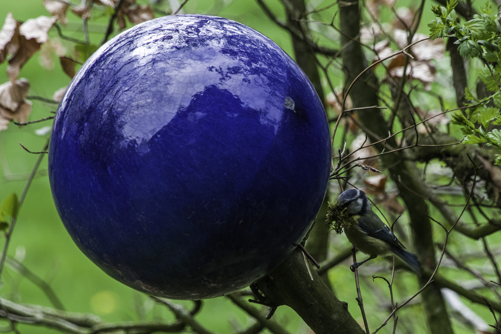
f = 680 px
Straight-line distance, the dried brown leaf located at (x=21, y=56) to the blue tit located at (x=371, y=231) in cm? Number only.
50.0
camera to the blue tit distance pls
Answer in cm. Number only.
68.7
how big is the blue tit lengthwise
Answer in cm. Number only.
11.4
